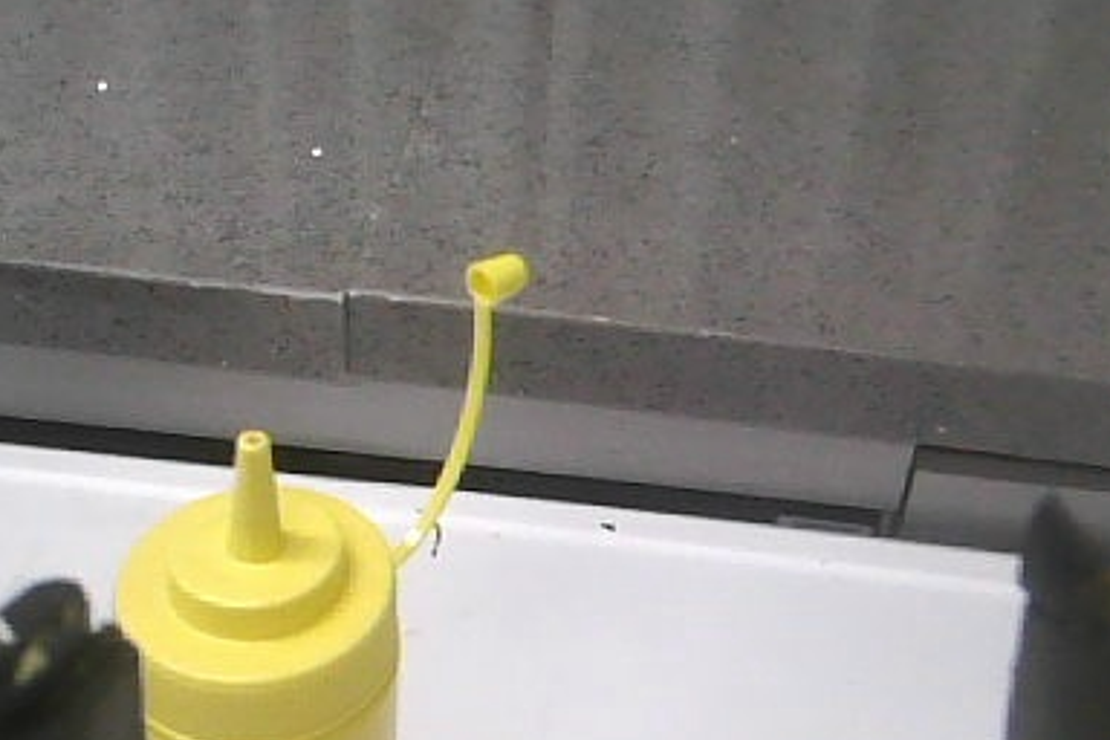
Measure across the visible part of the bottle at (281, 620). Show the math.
Actual span: about 5.9 cm
Edges: (118, 589), (396, 643)
Apparent span = sqrt((396 - 118)^2 + (643 - 589)^2) = 283 px
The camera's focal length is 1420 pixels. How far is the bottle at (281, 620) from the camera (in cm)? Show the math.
Distance = focal length * actual span / apparent span = 1420 * 5.9 / 283 = 29.6 cm
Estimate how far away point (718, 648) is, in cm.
51.7
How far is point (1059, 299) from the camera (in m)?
0.560
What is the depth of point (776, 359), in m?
0.523
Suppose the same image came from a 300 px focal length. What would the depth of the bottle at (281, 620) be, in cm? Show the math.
Distance = focal length * actual span / apparent span = 300 * 5.9 / 283 = 6.3 cm
